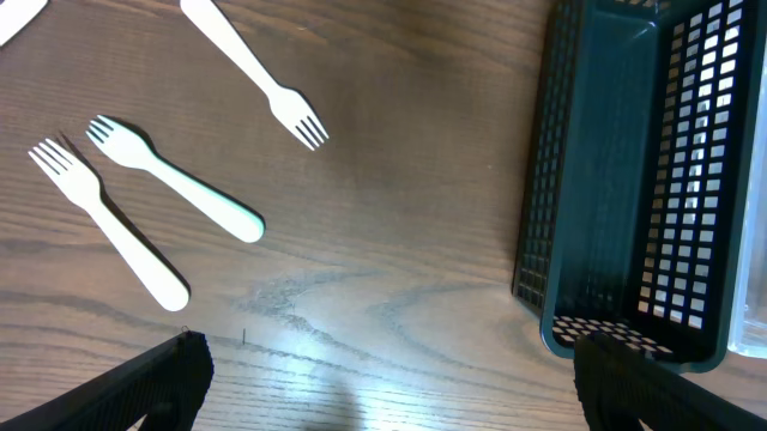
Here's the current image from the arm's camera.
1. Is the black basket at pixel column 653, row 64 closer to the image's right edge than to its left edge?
yes
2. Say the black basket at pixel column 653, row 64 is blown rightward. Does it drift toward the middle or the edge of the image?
the edge
